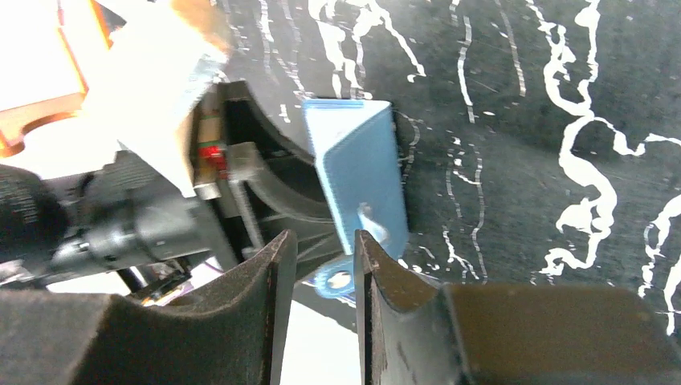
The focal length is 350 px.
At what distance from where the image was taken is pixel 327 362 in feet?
1.64

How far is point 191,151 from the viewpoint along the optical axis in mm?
154

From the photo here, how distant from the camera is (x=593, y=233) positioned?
182 mm

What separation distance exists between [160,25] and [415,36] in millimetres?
132

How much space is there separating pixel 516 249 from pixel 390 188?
0.09 meters

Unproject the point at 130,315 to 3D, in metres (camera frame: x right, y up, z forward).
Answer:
(-0.024, -0.014, 0.039)

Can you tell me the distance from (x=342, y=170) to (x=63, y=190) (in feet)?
0.45

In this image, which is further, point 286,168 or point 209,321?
point 286,168

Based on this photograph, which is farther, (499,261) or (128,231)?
(499,261)

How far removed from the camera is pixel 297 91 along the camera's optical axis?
0.893 ft

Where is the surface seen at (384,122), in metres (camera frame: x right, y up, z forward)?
(0.027, 0.046, 0.218)

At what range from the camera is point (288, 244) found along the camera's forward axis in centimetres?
13.3

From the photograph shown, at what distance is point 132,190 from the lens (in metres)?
0.17

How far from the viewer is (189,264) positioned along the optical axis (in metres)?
0.46

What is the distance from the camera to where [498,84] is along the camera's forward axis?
177 mm

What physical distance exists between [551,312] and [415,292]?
4.8cm

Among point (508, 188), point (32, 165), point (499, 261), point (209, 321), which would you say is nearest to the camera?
point (209, 321)

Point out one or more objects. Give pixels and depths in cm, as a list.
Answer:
- holder [357,172]: 19.3 cm
